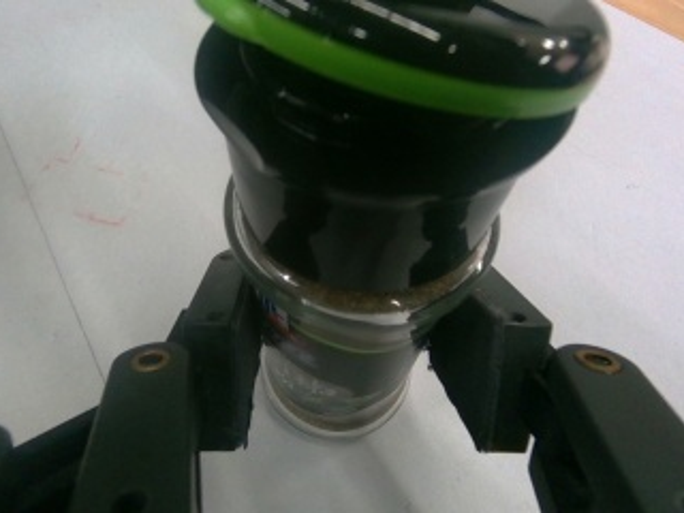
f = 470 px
**am i right that the surface at (682,45) is further from camera than the spice jar near (340,353)**
yes

**Going by depth from the camera, is the surface at (503,387) the nearer one relative to the surface at (381,415)?**
yes

**Find the depth of the surface at (3,394).**
about 12.4 centimeters

**From where this photo was taken, how far away is the surface at (52,251)?**
about 15.1 centimeters

**Which is nearer to us in this shot, the surface at (428,379) or the surface at (640,92)?**
the surface at (428,379)

